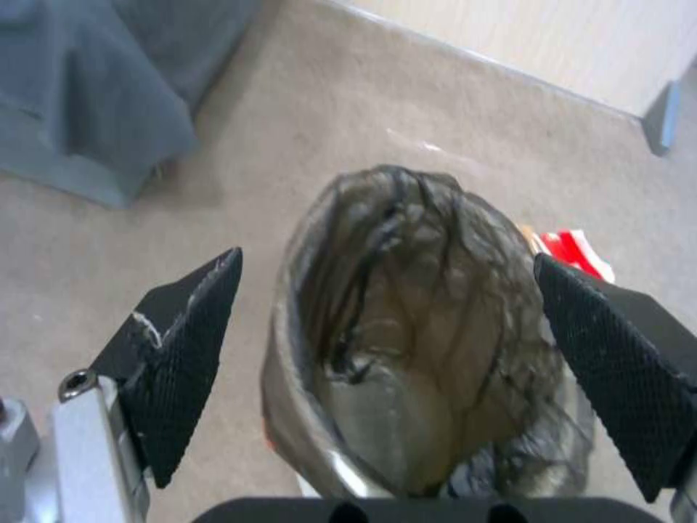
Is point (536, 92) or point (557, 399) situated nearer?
point (557, 399)

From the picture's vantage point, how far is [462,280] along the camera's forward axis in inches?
15.59

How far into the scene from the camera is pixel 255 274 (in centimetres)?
57.9

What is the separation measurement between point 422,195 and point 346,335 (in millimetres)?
206

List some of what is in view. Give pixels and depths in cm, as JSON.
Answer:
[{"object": "bin", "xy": [406, 311], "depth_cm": 46.7}]

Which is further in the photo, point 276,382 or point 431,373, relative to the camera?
point 431,373

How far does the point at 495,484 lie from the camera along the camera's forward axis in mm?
286

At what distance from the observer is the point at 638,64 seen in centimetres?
104.4

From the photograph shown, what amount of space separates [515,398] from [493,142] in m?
0.652

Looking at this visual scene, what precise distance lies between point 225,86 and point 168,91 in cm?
36.0

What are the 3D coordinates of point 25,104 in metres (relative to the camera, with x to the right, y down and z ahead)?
(-0.363, -0.137, 0.397)

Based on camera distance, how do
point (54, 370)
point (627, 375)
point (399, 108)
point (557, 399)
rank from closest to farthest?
1. point (627, 375)
2. point (557, 399)
3. point (54, 370)
4. point (399, 108)

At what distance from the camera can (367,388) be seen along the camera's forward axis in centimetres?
51.9

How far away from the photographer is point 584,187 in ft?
2.887

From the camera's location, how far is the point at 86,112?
41.0 centimetres

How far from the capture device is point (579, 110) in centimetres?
107.0

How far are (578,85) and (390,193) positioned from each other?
1.075 metres

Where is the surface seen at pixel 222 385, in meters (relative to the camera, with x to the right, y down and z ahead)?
(-0.172, 0.120, 0.483)
